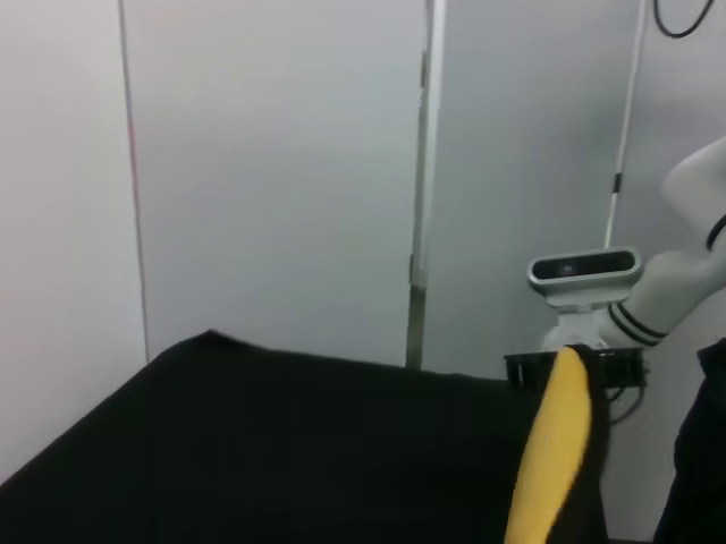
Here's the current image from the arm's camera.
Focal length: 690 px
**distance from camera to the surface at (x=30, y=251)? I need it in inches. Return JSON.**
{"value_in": 29.8}

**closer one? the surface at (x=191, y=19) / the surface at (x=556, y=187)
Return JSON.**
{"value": "surface at (x=191, y=19)"}

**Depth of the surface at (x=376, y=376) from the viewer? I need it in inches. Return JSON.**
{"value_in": 36.8}

